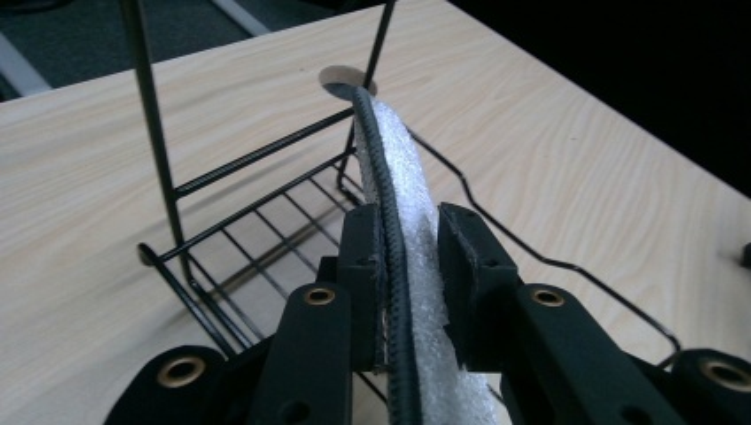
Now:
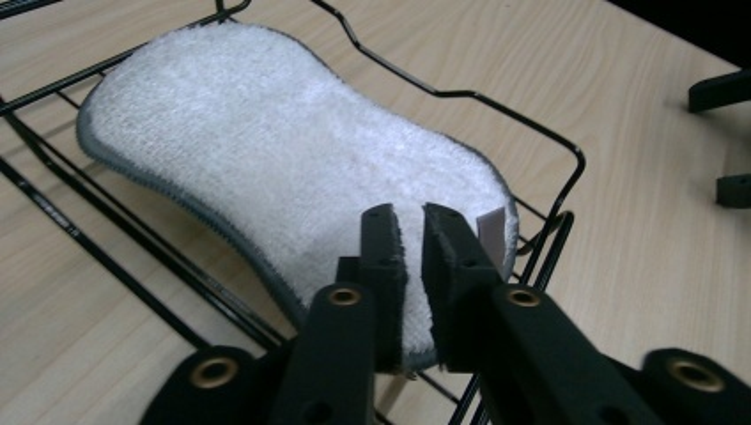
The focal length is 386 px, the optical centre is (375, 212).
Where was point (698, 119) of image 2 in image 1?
[749, 273]
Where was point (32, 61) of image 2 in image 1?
[175, 170]
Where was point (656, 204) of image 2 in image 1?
hidden
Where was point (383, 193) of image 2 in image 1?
hidden
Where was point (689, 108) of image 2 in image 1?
[743, 263]
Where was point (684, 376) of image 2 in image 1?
on the gripper
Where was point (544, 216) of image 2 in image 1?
hidden
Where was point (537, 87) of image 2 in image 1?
[604, 229]
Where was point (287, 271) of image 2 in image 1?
out of view
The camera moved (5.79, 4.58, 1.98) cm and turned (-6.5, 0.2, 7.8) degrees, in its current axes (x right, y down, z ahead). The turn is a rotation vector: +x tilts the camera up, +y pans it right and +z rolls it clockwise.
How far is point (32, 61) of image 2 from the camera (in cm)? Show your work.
In image 1: (175, 170)
Lens distortion: small
Without the rotation = (175, 170) rotated by (6.5, -0.2, -7.8) degrees = (163, 153)
Parallax in x = 163 - 32 = 131 px
Pixels from centre = 163 - 375 = -212 px
Depth = (focal length · move right - pixels from centre · move ahead) / parallax = (386 · 5.79 - (-212) · 1.98) / 131 = (2234.94 - (-419.76)) / 131 = 2654.7 / 131 = 20.3 cm
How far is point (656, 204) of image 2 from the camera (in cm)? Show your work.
In image 1: hidden, so can't triangulate
Depth ≈ 23.7 cm
